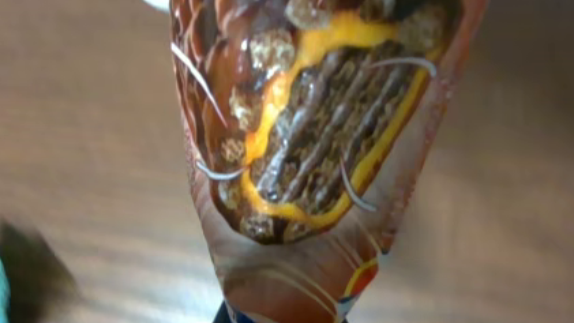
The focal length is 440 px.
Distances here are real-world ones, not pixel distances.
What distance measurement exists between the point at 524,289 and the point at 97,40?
0.225m

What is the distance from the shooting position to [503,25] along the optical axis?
0.195 metres

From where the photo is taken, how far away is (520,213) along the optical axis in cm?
19.4

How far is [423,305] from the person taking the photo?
0.648ft

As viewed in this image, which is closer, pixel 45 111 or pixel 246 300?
pixel 246 300

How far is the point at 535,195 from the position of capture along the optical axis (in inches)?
7.64

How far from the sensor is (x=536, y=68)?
0.194 meters

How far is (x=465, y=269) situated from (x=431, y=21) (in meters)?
0.164

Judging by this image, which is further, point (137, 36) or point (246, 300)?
point (137, 36)

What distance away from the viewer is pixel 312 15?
5.3cm

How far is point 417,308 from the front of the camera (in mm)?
198

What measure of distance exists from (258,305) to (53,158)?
7.40 inches

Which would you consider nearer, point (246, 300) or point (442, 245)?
point (246, 300)

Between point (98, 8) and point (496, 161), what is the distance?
0.197m

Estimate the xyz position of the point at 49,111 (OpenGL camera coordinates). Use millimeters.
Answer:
(-116, 25, -211)

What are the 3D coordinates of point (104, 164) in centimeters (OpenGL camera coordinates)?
(-8.8, -0.1, -20.9)

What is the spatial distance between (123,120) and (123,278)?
0.247 feet

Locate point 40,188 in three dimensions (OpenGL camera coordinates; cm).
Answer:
(-12.1, -1.3, -21.1)

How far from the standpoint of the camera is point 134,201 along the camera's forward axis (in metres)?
0.208

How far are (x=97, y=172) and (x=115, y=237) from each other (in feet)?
0.107

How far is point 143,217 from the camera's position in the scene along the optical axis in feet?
0.680
